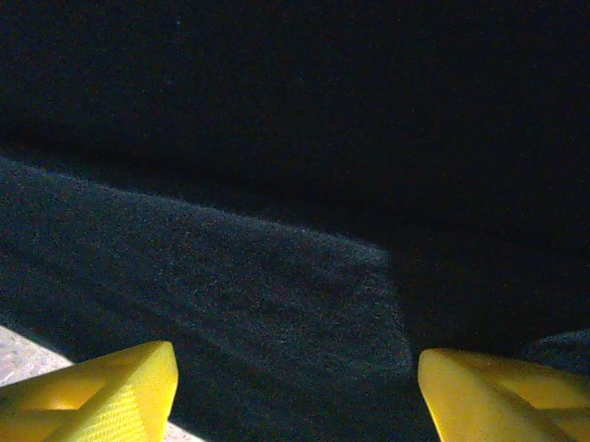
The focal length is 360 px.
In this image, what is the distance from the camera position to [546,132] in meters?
0.060

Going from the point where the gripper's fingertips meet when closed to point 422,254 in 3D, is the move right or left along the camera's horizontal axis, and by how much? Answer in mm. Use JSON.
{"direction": "right", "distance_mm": 26}

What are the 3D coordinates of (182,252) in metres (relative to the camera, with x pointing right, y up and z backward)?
(-0.034, -0.008, -0.107)

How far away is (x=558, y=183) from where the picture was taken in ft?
0.210

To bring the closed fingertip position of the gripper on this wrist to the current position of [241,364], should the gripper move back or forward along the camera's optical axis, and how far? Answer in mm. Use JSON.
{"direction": "forward", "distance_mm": 32}

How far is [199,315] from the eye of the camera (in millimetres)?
121

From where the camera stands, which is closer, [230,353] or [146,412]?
[146,412]

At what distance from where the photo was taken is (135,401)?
7.3 centimetres

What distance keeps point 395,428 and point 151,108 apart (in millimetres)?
117

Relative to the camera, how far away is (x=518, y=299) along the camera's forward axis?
0.074 metres

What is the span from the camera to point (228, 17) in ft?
0.226

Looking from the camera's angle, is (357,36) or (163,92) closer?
(357,36)

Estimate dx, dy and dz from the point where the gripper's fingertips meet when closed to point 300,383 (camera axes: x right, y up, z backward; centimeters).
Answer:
(0.0, -1.7, -2.3)

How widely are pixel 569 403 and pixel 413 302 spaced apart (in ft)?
0.108

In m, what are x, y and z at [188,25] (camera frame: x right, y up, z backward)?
(-0.022, 0.041, -0.073)

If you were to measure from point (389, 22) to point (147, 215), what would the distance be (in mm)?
79

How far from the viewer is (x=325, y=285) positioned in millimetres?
92

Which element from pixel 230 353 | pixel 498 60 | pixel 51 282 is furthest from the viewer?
pixel 51 282

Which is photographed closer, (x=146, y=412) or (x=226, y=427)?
(x=146, y=412)

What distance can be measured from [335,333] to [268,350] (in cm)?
2.7

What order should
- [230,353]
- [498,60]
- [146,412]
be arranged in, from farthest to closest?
[230,353] > [146,412] > [498,60]

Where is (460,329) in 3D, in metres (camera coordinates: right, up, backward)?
(0.038, -0.024, -0.083)

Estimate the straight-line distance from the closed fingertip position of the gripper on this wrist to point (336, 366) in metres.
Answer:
0.018

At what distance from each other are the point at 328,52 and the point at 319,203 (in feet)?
0.111

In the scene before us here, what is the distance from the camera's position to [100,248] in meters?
0.123

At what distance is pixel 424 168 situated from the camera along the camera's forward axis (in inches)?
2.83

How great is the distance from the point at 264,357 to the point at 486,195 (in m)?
0.083
